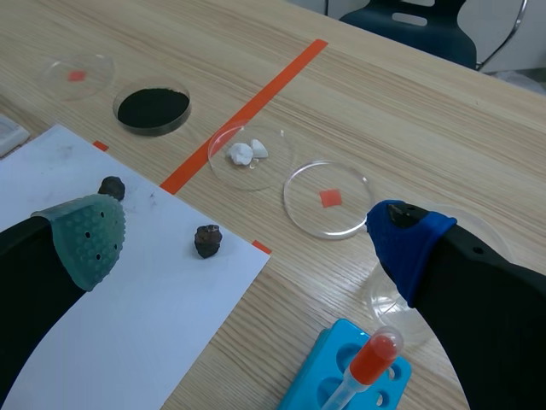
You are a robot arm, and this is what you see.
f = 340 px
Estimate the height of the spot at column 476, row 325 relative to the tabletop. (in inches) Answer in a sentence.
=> Its height is 7.9 inches.
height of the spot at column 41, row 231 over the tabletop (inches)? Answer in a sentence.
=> It's 8.1 inches up.
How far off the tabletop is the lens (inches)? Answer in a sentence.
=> It's 11.0 inches up.
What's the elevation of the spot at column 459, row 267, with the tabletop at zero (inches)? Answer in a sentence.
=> Its height is 8.0 inches.
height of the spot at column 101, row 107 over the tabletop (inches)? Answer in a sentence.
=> Its height is 0.0 inches.
